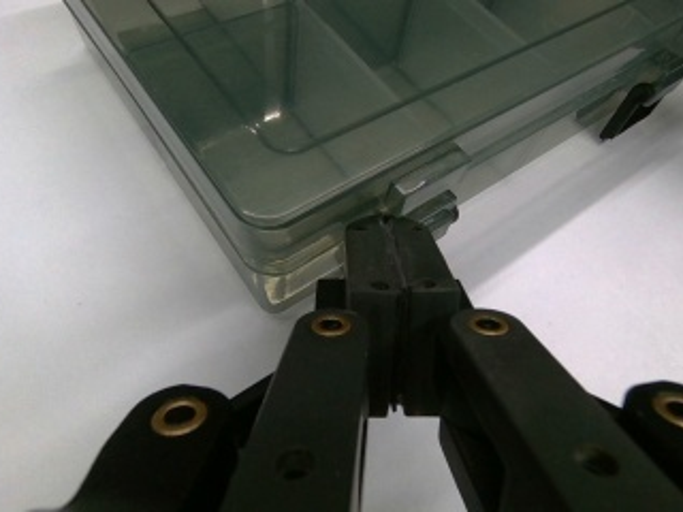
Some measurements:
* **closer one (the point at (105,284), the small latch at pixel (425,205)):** small latch at pixel (425,205)
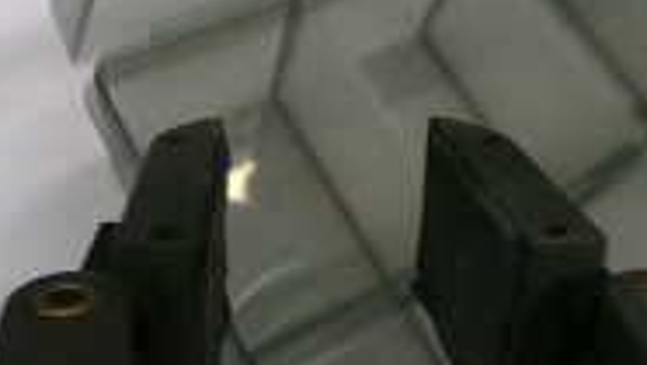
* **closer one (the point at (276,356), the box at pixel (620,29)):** point at (276,356)
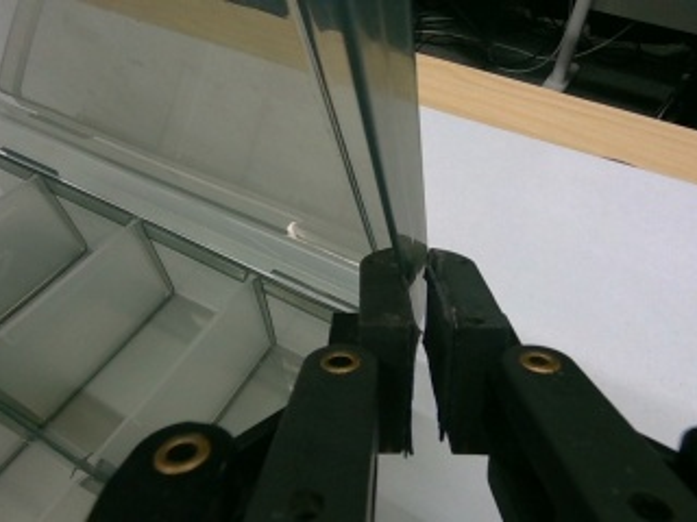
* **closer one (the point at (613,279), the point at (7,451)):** point at (7,451)
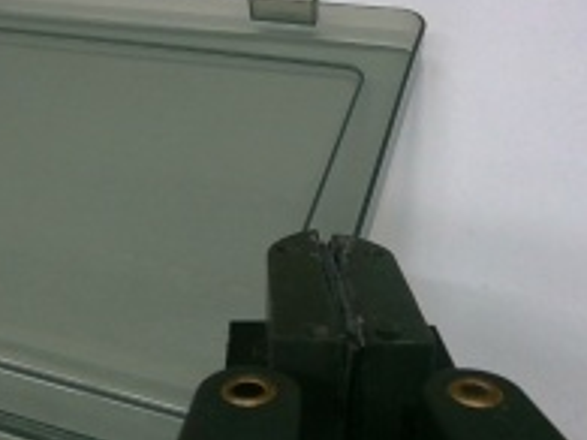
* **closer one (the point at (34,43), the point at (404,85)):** point at (404,85)
